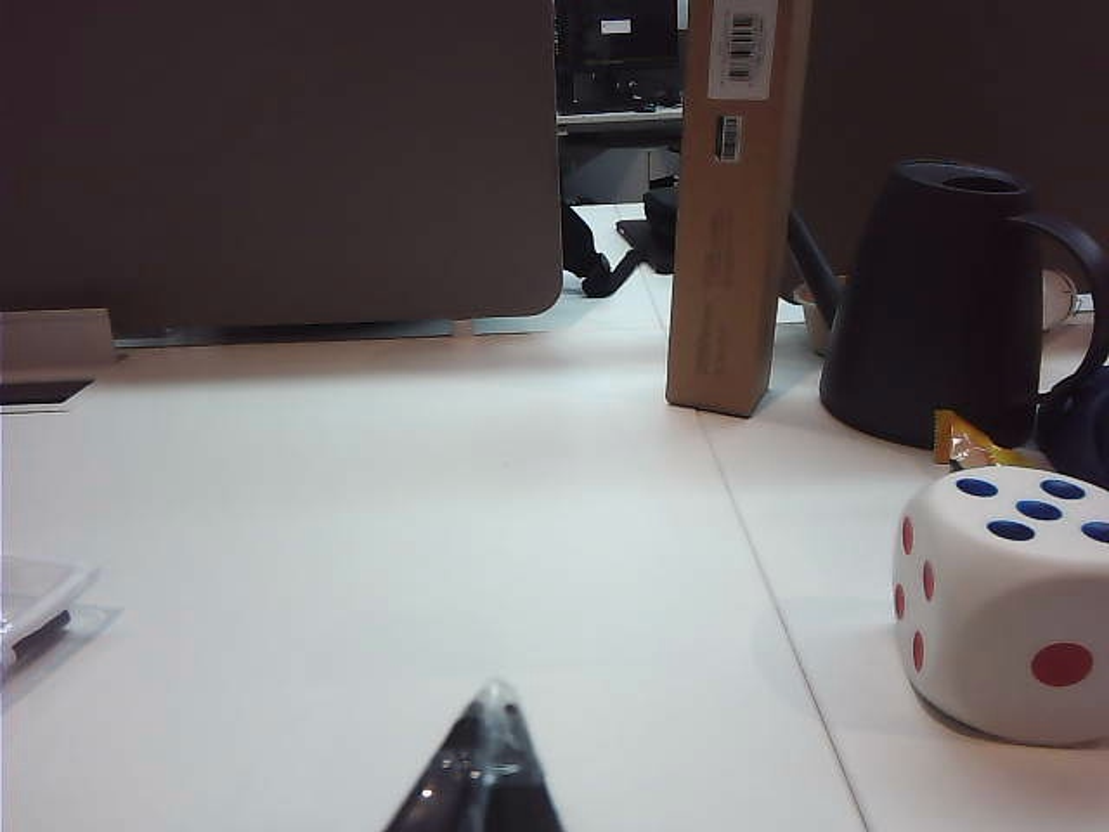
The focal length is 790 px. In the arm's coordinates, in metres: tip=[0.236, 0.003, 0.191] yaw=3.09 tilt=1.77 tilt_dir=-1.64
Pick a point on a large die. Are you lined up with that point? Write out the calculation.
Large die: pixel (1005, 598)
Going straight down, the gripper lands: below the image
Error right in the image ≈ 0.161 m
Error up in the image ≈ 0.173 m
Image right, in the arm's axes = (cos(yaw), sin(yaw)) = (cos(3.09), sin(3.09)) = (-0.999, 0.052)
Image up, in the arm's axes = (-sin(yaw), cos(yaw)) = (-0.052, -0.999)
Move = error right × image right + error up × image up = 0.161 × (-0.999, 0.052) + 0.173 × (-0.052, -0.999) = (-0.170, -0.164) m
New position = tip + move = (0.236, 0.003) + (-0.170, -0.164) = (0.066, -0.161) m
Length of the move = √((-0.170)² + (-0.164)²) = 0.236 m
Lined up (within 0.02 m)? 0.236 ≥ 0.02, so no
